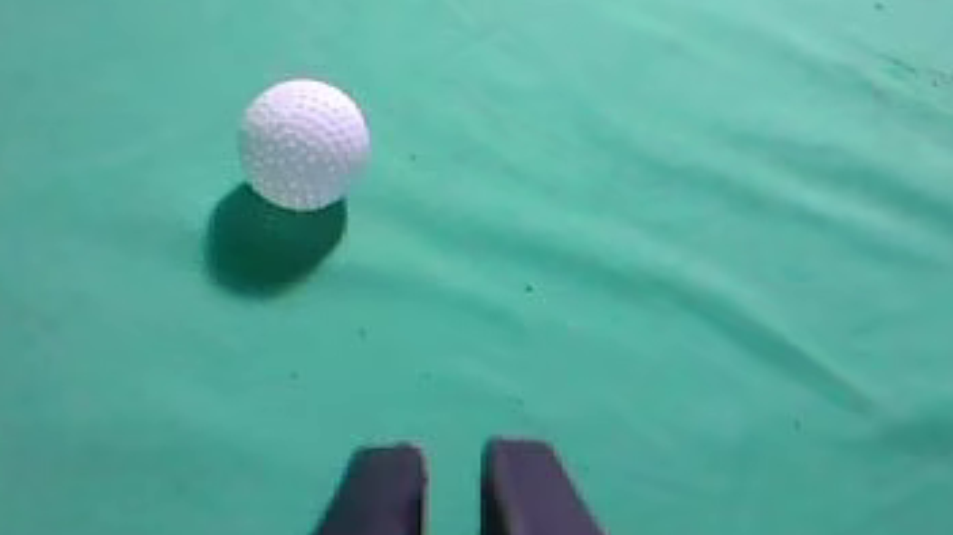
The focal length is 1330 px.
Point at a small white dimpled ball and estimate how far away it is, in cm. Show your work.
Location: (302, 137)
Opposite edges: (304, 80), (304, 210)
Apparent size = 210 - 80 = 130 px
Physical size ≈ 3.9 cm
Depth = focal length · physical size / apparent size = 1330 · 3.9 / 130 = 39.9 cm
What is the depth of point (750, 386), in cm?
38.2
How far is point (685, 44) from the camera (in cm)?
48.4
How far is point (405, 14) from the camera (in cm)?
48.2
